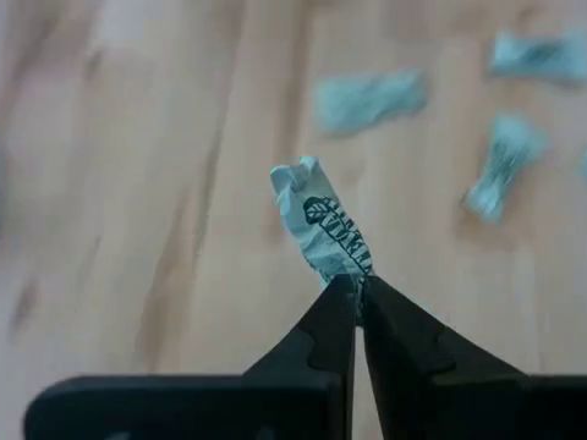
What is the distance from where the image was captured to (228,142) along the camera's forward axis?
22.5 centimetres

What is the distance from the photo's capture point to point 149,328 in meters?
0.20

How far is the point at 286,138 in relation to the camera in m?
0.22

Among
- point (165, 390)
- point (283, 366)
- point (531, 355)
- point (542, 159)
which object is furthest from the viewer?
point (542, 159)

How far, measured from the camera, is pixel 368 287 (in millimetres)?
95

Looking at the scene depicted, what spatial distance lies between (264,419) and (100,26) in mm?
281

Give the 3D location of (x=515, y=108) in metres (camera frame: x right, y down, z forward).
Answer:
(0.130, -0.065, 0.222)

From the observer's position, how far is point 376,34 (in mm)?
241

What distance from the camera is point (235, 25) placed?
0.25 metres

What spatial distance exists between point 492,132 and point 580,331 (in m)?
0.11

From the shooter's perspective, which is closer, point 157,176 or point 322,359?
point 322,359

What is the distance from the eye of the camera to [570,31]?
9.24 inches

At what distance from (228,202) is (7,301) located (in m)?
0.12

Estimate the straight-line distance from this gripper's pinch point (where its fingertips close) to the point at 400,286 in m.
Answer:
0.10

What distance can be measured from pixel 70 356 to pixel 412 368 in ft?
0.62

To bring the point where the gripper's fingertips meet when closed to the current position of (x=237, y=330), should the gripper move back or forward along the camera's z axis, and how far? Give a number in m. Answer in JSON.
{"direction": "forward", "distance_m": 0.088}

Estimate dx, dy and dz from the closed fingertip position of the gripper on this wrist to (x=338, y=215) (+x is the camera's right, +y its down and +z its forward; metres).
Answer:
(-0.005, -0.021, 0.011)

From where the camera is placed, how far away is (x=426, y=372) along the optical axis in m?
0.06

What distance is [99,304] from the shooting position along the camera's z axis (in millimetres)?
204

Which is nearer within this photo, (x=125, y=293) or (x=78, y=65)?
(x=125, y=293)

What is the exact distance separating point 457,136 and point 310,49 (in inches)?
4.03

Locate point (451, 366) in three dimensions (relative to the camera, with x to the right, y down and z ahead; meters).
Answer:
(0.024, 0.022, 0.058)

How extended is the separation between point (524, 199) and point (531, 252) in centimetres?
2.9

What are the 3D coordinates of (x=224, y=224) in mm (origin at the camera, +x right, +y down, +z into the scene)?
(-36, 2, 212)

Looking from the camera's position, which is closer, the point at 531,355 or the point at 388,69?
the point at 531,355

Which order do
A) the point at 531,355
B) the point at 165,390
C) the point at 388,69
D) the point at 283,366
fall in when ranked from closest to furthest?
the point at 165,390, the point at 283,366, the point at 531,355, the point at 388,69

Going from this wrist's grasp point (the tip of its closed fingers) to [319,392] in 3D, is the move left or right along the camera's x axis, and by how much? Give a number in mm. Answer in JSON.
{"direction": "left", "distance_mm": 16}
